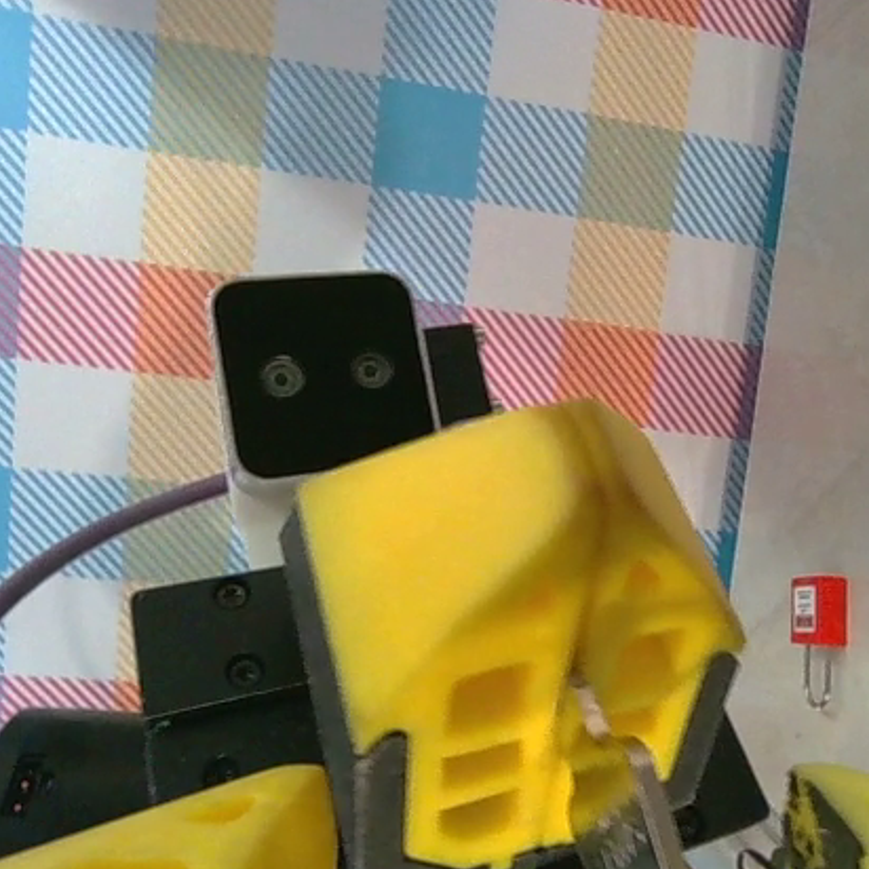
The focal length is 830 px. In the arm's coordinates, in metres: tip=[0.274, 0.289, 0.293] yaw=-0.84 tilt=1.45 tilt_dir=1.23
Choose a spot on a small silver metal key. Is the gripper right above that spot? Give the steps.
Small silver metal key: at (635, 851)
Spot straight below the gripper: (556, 806)
Offset right in the picture ≈ 0.003 m
Offset up in the picture ≈ -0.005 m
Picture right, in the arm's axes = (cos(yaw), sin(yaw)) = (cos(-0.84), sin(-0.84)) = (0.667, -0.745)
Picture up, in the arm's axes = (-sin(yaw), cos(yaw)) = (0.745, 0.667)
Move = offset right × picture right + offset up × picture up = 0.003 × (0.667, -0.745) + (-0.005) × (0.745, 0.667) = (-0.002, -0.006) m
Goal = tip + move = (0.274, 0.289) + (-0.002, -0.006) = (0.272, 0.283) m
Length of the move = √((-0.002)² + (-0.006)²) = 0.006 m
Lined up (within 0.02 m)? 0.006 < 0.02, so yes
